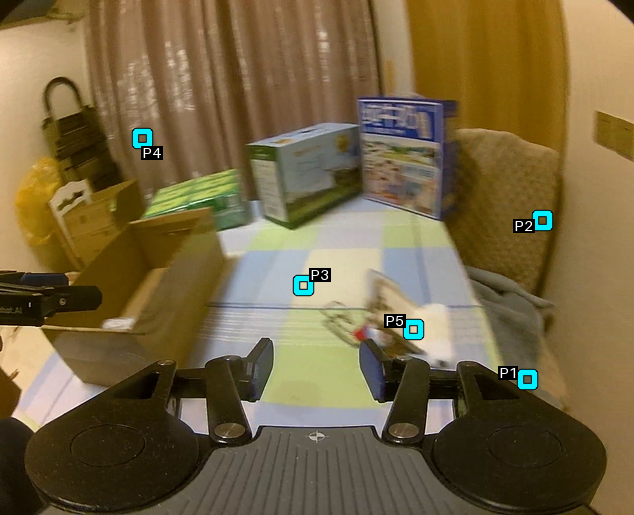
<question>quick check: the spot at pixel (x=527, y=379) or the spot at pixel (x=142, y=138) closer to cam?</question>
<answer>the spot at pixel (x=527, y=379)</answer>
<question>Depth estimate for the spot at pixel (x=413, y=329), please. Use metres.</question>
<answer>0.400 m</answer>
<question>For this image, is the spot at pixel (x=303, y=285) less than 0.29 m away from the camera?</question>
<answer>nope</answer>
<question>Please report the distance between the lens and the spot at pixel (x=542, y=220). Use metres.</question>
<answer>0.682 m</answer>
